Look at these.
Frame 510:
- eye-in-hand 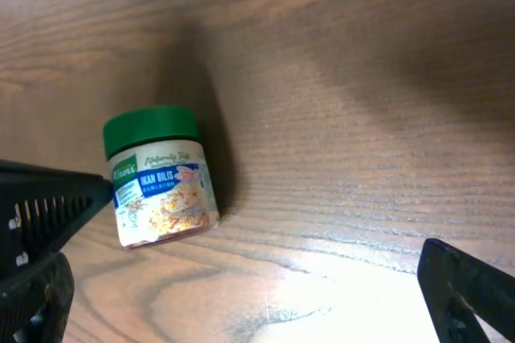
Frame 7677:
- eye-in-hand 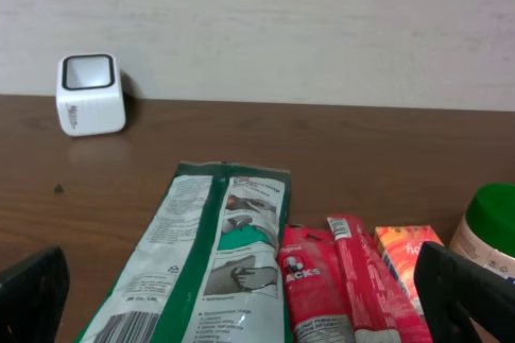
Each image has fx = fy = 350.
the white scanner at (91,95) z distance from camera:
474 mm.
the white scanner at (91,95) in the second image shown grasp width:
89 mm.
